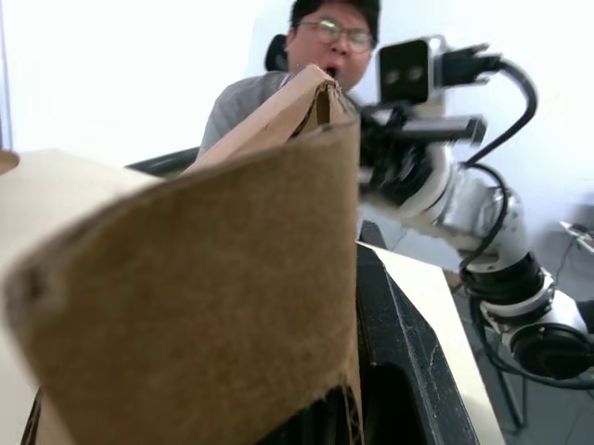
Can you see whether the surface at (458, 213) or the surface at (71, 354) is farther from the camera? The surface at (458, 213).
how much behind the surface at (332, 273) is the surface at (533, 306) Around 25.3 cm.
I need the actual distance from the surface at (71, 354) to the surface at (458, 213), not the on-screen one. Around 26.9 cm.
How far from the camera would you say the surface at (159, 354) is? Around 5.4 cm.
I want to know how far the surface at (552, 363) is from the surface at (332, 273). Around 36.5 cm.
Is the surface at (552, 363) farther from the camera than the surface at (299, 341), or is it the other way around? The surface at (552, 363).
What's the straight distance from the surface at (299, 341) over to the surface at (159, 354)? Around 2.2 cm.
